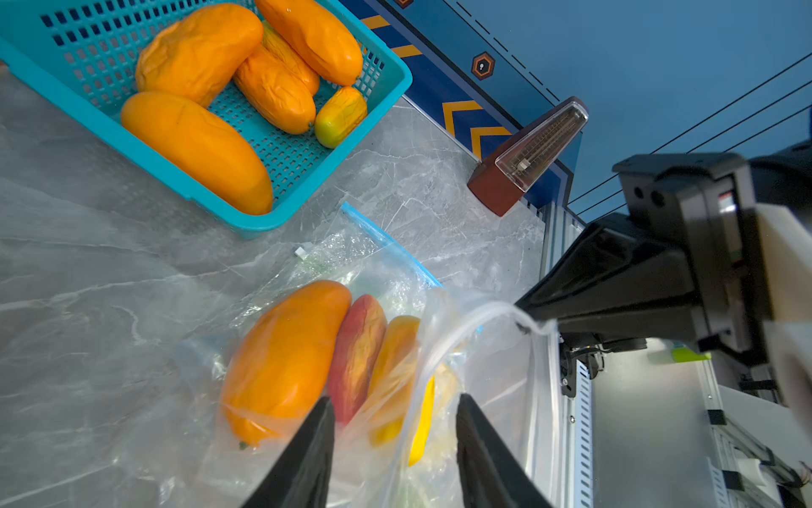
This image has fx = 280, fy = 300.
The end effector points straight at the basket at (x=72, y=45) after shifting 294 mm to the left and 126 mm up.
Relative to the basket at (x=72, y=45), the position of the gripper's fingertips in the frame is lower.
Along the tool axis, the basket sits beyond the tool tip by 245 mm.
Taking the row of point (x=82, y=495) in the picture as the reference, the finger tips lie above it.
